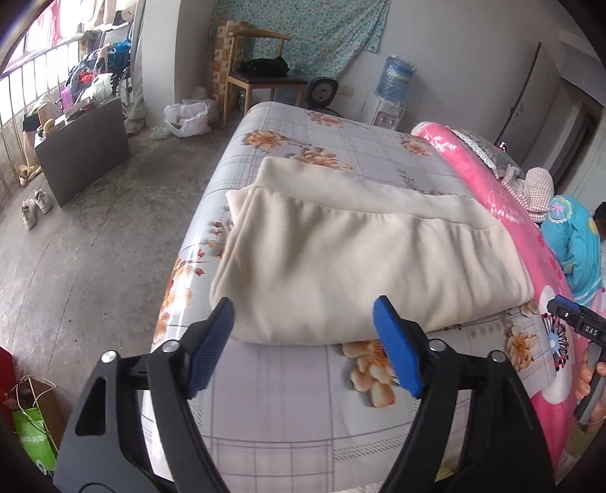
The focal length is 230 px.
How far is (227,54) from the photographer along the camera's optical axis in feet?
3.952

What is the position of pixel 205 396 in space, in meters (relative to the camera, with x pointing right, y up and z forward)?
(-0.083, -0.130, 0.151)

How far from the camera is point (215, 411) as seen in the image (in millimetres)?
144

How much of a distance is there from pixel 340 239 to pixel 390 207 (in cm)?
10.5

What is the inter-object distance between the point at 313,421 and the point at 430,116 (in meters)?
2.485

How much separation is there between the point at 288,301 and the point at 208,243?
11.9cm

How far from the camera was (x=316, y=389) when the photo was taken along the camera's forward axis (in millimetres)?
173

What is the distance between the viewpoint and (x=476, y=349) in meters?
0.224

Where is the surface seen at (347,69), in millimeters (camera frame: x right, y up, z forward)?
(361, 1457, 1548)

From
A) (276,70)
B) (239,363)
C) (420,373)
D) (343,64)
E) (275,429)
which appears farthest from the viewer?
(343,64)

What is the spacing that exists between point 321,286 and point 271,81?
4.231 ft

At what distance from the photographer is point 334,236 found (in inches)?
10.13

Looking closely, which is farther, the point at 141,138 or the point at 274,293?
the point at 141,138

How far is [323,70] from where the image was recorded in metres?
1.544

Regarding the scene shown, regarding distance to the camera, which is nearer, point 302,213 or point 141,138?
point 302,213

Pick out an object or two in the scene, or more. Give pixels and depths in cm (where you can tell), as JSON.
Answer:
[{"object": "water dispenser", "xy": [390, 95]}, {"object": "wooden chair", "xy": [261, 80], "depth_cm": 104.6}, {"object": "flowered bed sheet", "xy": [303, 410], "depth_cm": 15.8}, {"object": "dark cabinet", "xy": [83, 152]}, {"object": "large cream garment", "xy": [341, 258], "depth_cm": 24.3}]

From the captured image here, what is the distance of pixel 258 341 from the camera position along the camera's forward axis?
0.175 metres

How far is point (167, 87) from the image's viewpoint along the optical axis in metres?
1.106
